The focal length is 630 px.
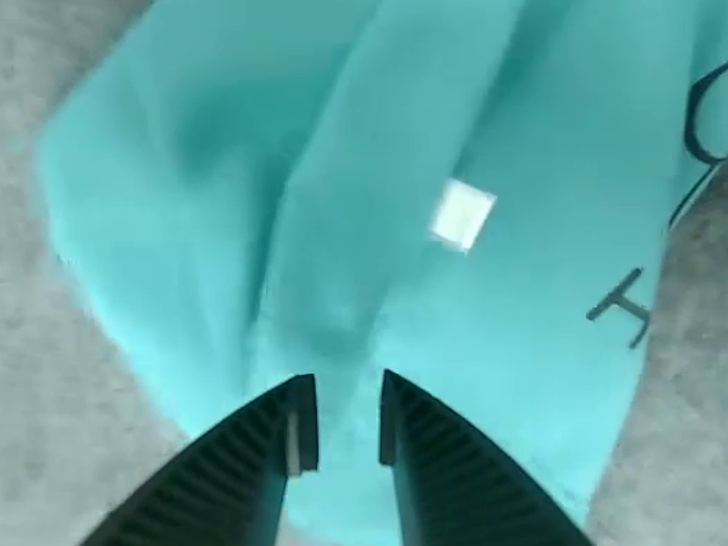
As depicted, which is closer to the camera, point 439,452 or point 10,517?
point 439,452

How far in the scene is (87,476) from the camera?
21.2 cm

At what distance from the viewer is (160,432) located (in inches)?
8.13

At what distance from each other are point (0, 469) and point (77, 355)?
0.182ft

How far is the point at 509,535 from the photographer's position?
86mm

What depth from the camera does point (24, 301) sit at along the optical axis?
0.609 feet

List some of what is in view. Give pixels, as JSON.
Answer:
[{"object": "teal shirt", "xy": [492, 93]}, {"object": "small white tag", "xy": [463, 215]}]

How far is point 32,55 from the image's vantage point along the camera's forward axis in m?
0.160

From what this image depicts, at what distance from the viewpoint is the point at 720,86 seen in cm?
14.8

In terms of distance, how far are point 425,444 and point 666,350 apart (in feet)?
0.391

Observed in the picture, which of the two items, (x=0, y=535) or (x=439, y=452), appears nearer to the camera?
(x=439, y=452)

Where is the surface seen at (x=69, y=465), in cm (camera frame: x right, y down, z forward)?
(-10.0, 6.5, 21.0)

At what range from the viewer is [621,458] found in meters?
0.212

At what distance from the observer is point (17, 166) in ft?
0.559

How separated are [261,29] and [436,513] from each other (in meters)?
0.112

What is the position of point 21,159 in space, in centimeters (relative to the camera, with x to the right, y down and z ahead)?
(-9.4, -3.1, 17.0)

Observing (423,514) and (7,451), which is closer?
(423,514)

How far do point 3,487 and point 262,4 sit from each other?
0.182 metres
